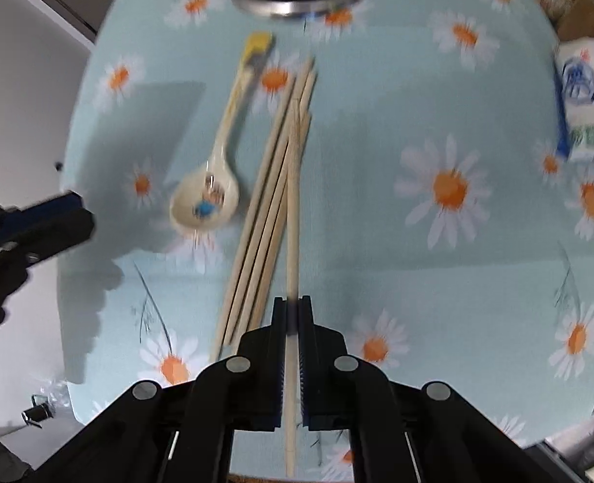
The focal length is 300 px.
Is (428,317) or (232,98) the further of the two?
(232,98)

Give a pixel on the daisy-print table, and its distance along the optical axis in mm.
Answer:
(439, 251), 155 mm

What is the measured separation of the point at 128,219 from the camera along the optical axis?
0.604 feet

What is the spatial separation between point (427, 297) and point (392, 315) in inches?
0.88

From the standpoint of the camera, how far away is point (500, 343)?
14.5cm

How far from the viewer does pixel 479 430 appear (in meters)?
0.051

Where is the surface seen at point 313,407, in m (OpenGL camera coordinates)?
(0.005, -0.043, -0.069)

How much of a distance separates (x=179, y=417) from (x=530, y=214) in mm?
207

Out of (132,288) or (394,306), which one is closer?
(394,306)

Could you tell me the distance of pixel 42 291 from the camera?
959mm

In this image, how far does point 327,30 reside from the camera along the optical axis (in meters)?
0.172

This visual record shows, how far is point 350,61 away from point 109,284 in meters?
0.228

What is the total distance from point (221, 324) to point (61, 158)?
1.575 m

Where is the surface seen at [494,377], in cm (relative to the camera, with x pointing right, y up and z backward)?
(12.5, -8.6, -14.4)

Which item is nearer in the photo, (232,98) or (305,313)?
(305,313)

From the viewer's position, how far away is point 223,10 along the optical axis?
18.6 cm

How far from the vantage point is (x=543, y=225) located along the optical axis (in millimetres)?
145

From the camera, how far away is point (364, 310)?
0.523ft
